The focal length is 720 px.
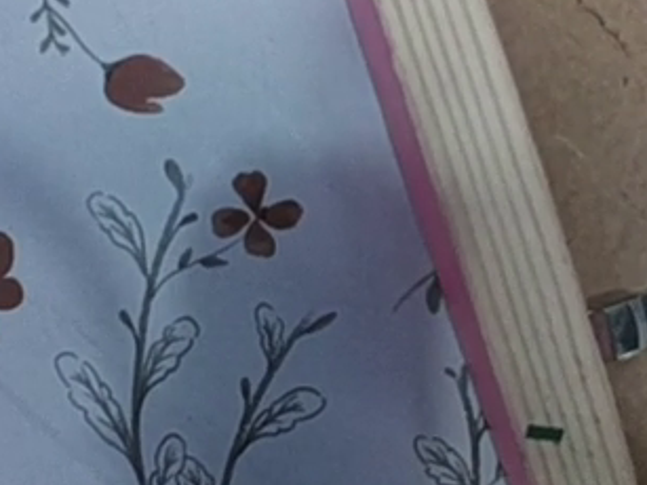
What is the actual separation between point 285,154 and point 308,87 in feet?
0.035

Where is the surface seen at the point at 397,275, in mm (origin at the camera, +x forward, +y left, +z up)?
(106, -11, -5)

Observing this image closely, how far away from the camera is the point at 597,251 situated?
3.69 inches

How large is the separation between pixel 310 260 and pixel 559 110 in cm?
4.2

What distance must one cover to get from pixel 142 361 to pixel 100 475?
0.79 inches

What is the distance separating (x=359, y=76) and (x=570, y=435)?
5.9cm

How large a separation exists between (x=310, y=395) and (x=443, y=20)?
5.7cm

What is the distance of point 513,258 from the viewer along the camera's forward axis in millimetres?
87

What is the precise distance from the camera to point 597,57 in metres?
0.093

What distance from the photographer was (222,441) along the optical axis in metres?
0.106

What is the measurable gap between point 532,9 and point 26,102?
7.6cm

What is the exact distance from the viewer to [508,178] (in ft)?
0.283

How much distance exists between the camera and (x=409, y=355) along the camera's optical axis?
10.6 centimetres

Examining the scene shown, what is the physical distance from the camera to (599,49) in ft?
0.305

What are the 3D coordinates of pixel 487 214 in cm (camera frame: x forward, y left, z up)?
(8.6, -2.0, 0.3)

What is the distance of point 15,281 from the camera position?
0.343 ft

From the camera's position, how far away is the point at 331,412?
0.106 m

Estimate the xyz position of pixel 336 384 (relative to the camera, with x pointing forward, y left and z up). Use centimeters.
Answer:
(10.6, -0.2, -2.1)
